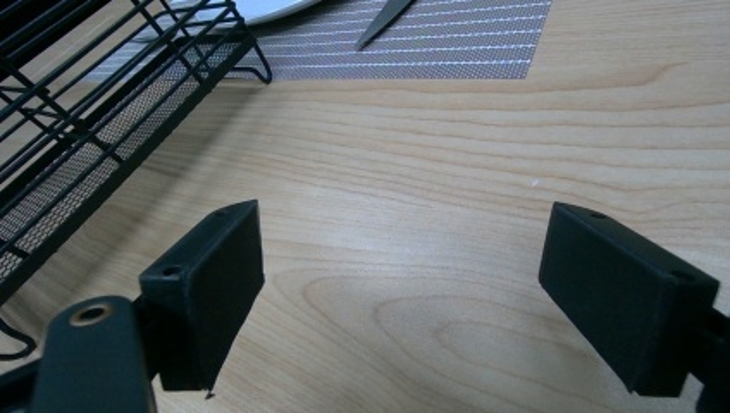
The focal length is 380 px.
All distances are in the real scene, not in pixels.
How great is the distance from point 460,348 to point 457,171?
0.228 ft

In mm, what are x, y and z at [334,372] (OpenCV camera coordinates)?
(-9, 53, 119)

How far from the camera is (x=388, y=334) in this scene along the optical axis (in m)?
0.120

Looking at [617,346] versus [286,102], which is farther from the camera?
[286,102]

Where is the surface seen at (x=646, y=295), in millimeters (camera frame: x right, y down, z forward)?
(48, 15, 63)

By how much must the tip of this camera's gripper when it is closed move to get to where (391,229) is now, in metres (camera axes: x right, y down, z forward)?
(0.002, 0.003, 0.032)

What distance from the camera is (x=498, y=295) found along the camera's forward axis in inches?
4.57

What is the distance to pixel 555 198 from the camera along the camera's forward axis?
5.09 inches

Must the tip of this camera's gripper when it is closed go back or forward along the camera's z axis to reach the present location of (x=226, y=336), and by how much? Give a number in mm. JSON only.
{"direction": "back", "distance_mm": 37}

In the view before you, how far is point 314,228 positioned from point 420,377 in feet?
0.243

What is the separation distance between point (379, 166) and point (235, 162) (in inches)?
3.43

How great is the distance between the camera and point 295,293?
141mm

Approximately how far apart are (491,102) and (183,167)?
0.570ft

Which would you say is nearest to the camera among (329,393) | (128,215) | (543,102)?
(329,393)

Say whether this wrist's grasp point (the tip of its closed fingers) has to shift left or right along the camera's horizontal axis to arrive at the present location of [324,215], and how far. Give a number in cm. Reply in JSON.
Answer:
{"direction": "left", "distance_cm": 2.6}

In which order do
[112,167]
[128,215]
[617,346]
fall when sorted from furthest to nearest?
1. [128,215]
2. [112,167]
3. [617,346]

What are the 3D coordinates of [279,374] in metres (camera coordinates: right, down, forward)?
(-0.028, 0.056, 0.124)

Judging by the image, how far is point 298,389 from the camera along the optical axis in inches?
4.69

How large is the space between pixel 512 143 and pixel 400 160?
0.152 ft

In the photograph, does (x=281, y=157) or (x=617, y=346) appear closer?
(x=617, y=346)

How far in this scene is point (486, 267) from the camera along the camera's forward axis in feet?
0.403

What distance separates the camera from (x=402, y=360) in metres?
0.114

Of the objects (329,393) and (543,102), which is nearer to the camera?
(329,393)

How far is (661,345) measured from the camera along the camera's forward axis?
6.2 cm

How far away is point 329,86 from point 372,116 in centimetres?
4.6

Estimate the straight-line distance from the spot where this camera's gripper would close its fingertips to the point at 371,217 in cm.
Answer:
3.9

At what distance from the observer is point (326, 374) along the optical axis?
119mm
